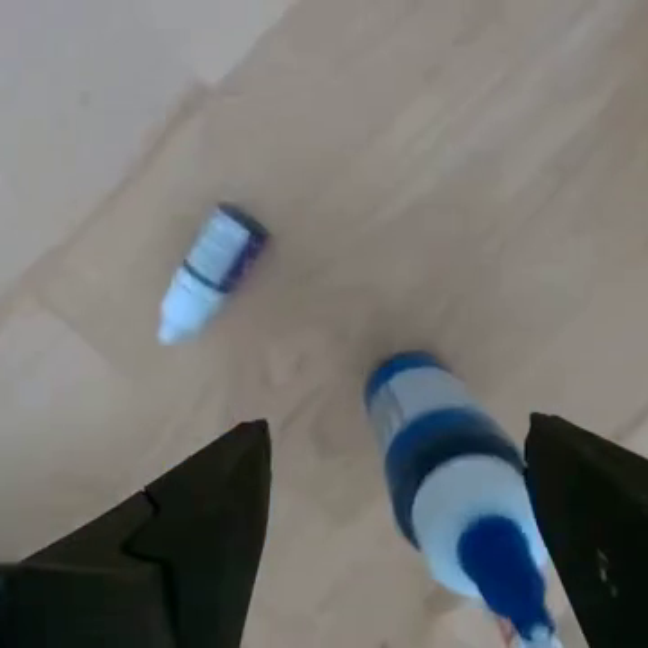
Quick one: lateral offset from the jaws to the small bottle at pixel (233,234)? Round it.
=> Left 4 cm.
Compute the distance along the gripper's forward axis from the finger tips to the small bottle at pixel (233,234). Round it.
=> Roughly 9 cm.
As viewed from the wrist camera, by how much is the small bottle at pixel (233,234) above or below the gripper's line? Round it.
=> Up 2 cm.
